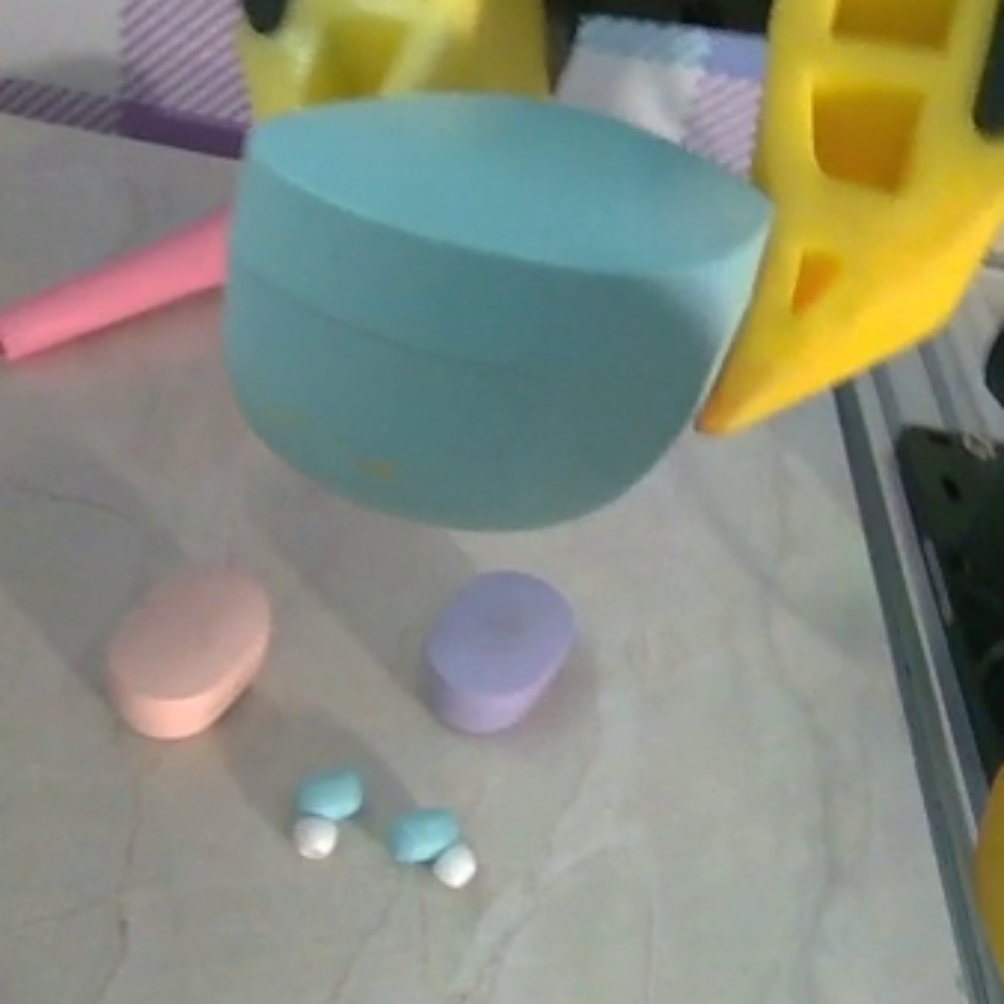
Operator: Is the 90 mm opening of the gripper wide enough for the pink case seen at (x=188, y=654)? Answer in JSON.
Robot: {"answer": true}
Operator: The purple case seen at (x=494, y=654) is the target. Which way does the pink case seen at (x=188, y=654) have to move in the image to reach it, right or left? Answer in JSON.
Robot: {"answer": "right"}
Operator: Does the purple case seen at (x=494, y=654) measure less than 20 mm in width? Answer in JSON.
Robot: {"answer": false}
